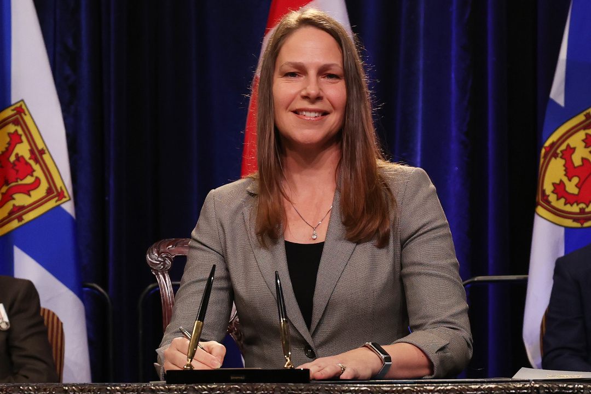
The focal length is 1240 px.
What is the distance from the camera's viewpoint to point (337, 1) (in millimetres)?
5969

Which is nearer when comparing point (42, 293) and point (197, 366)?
point (197, 366)

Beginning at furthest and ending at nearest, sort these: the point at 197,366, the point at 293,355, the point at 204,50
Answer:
1. the point at 204,50
2. the point at 293,355
3. the point at 197,366

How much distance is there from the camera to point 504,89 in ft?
18.7

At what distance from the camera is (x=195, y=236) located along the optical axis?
3.29 metres

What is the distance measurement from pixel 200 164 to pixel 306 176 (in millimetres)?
2984

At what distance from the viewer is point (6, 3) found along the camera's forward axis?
218 inches

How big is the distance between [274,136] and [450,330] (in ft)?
3.01

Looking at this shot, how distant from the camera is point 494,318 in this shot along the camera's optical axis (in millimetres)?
5617

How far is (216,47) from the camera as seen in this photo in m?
6.30

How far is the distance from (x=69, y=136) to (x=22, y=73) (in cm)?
63

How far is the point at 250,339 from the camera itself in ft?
9.97

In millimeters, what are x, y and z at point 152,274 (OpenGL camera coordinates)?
(-715, -387, -6180)

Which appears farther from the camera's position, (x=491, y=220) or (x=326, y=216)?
(x=491, y=220)

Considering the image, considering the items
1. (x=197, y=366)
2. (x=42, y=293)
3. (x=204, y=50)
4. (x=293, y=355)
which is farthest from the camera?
(x=204, y=50)

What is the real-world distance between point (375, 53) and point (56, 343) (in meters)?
2.09

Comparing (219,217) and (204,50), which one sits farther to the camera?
(204,50)

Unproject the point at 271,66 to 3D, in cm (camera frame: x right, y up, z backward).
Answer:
(-7, 35, -331)

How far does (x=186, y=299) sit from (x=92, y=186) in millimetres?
3062

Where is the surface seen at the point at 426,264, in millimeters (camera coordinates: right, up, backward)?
(301, -154, -2844)

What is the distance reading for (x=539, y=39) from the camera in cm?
561

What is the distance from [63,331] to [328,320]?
2.69m

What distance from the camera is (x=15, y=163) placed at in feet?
17.7
